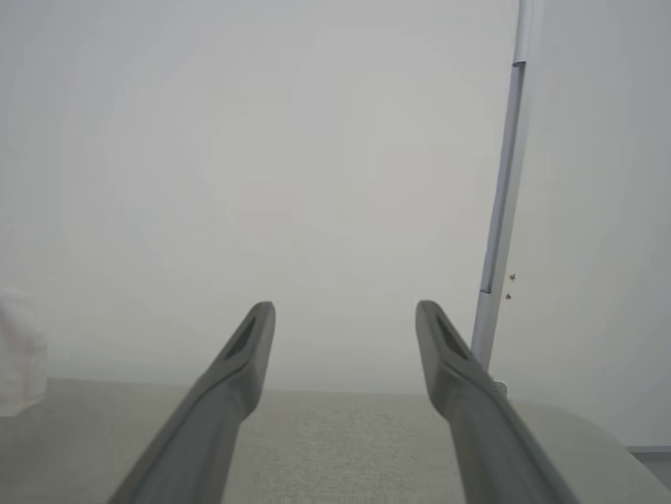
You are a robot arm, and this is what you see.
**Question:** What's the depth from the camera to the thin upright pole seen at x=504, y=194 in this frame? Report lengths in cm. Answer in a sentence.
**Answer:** The thin upright pole seen at x=504, y=194 is at a depth of 58.9 centimeters.

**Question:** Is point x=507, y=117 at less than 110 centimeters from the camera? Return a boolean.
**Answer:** True

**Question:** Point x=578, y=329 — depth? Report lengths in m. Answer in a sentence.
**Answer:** Point x=578, y=329 appears at a camera distance of 0.659 meters.

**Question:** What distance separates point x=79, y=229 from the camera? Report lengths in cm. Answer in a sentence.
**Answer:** Point x=79, y=229 appears at a camera distance of 53.2 centimeters.

